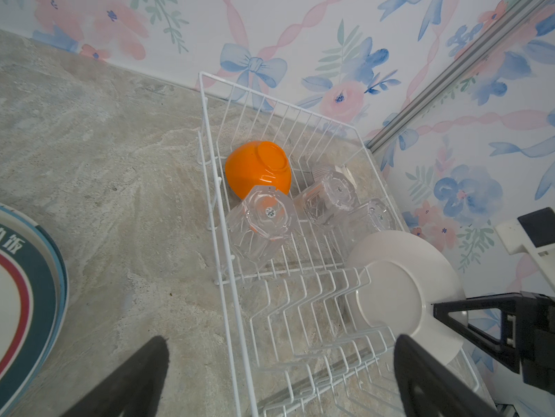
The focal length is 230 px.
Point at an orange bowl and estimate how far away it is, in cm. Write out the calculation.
Pixel: (257, 164)
Endpoints: (225, 171), (289, 165)
Apparent span = √((289 - 225)² + (171 - 165)²) = 64 px
Actual span ≈ 10.1 cm
Depth = focal length · actual span / apparent span = 230 · 10.1 / 64 = 36.3 cm
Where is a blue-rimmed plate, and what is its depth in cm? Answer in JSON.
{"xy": [10, 274], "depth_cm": 19.2}
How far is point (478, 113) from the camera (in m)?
0.601
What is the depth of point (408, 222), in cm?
74.1
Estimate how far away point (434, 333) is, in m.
0.309
